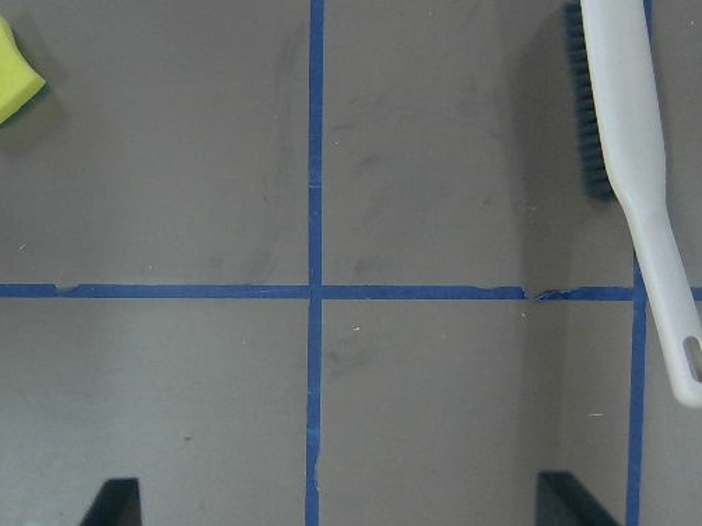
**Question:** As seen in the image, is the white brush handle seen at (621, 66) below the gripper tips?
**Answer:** no

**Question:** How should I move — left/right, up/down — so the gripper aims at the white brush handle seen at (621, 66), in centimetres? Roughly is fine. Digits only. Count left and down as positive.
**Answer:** [-20, -16]

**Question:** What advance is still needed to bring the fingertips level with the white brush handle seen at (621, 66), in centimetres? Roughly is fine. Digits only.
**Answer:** 27

